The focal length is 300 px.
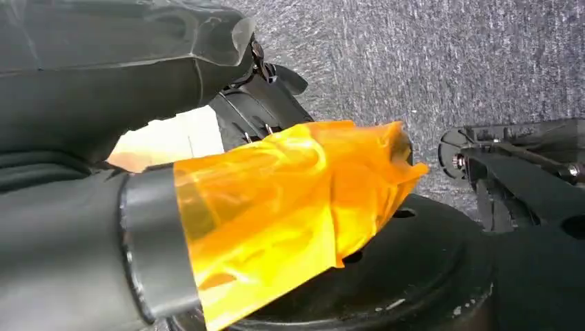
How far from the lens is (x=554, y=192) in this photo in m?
0.200

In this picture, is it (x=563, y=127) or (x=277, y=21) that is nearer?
(x=563, y=127)

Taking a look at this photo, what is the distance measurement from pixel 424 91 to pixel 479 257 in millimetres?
435

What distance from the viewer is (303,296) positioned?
2.71 inches

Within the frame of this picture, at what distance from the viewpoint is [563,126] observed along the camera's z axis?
13.88 inches

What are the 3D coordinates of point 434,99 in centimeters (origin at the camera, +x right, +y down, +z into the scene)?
(21.0, -10.4, 45.3)

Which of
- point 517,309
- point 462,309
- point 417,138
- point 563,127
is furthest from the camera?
point 417,138

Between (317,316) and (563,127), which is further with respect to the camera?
(563,127)

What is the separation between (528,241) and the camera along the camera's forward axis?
14.3 cm

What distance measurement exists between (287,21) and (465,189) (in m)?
0.450

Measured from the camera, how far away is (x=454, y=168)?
43.0cm

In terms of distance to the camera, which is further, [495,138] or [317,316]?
[495,138]

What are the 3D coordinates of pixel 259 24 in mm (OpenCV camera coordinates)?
(-82, -308, 635)

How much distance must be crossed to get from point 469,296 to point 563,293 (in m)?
0.074

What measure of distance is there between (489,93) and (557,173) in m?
0.202

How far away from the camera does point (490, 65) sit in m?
0.393

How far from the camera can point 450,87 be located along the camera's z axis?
43.3cm

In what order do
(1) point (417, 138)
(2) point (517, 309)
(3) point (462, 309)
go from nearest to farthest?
(3) point (462, 309) → (2) point (517, 309) → (1) point (417, 138)

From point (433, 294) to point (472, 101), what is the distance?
43.4 centimetres

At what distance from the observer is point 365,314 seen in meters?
0.062

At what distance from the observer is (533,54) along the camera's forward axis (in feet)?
1.190

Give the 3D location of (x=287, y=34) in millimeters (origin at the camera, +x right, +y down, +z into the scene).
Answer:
(-21, -269, 596)

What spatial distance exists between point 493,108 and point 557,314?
379 mm
